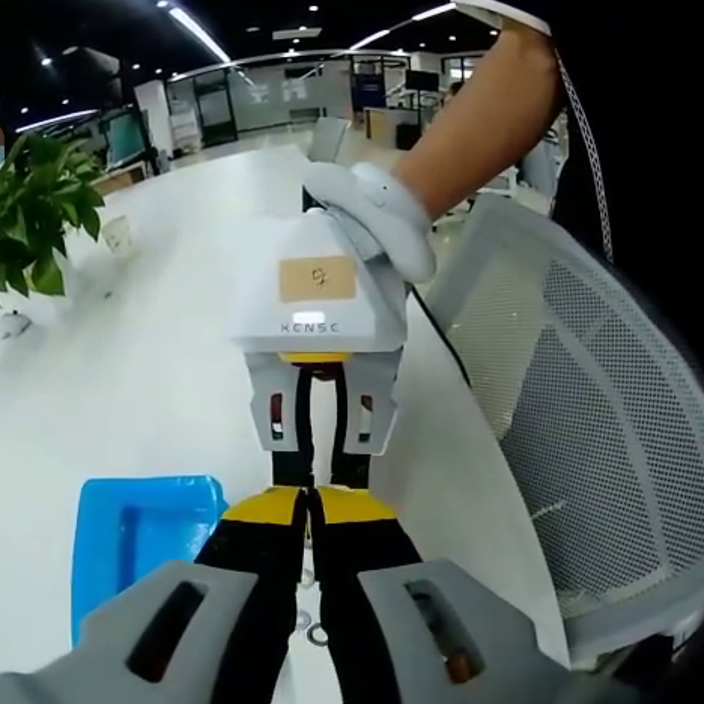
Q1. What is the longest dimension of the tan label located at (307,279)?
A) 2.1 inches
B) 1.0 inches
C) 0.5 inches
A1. B)

